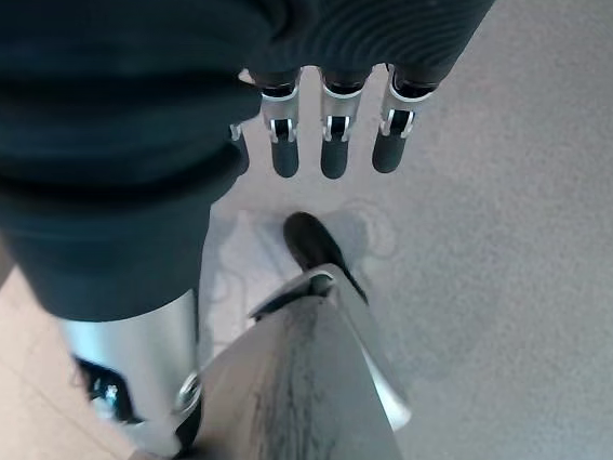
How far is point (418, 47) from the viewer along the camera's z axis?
3.94 inches

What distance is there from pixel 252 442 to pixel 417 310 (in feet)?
1.539

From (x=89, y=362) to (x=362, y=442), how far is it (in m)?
0.088

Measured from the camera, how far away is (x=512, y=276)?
0.524 m

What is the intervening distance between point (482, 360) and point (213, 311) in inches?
17.28

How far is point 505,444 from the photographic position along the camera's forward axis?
19.80 inches

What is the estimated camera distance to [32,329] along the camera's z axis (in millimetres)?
618

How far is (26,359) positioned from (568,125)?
1.006 meters

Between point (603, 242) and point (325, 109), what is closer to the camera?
point (325, 109)

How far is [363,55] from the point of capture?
10.1cm

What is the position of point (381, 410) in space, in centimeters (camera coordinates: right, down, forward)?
(3.1, 7.6, 14.2)

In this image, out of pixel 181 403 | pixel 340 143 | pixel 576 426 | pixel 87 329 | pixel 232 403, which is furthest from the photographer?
pixel 576 426

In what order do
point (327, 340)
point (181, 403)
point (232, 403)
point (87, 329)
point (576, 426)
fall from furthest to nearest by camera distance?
point (576, 426) → point (327, 340) → point (232, 403) → point (181, 403) → point (87, 329)

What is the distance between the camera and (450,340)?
1.727 ft

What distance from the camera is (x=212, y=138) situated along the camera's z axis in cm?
6.9

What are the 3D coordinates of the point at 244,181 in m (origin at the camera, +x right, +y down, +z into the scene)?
(-0.106, -0.084, 0.588)

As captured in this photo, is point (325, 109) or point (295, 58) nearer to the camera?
point (295, 58)

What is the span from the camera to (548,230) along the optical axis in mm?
524

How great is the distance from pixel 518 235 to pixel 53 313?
0.592m

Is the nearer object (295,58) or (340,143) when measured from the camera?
(295,58)

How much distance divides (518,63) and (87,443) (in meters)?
0.975

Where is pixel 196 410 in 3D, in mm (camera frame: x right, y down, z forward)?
(-36, 60, 110)

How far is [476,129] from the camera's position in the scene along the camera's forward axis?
1.796 feet
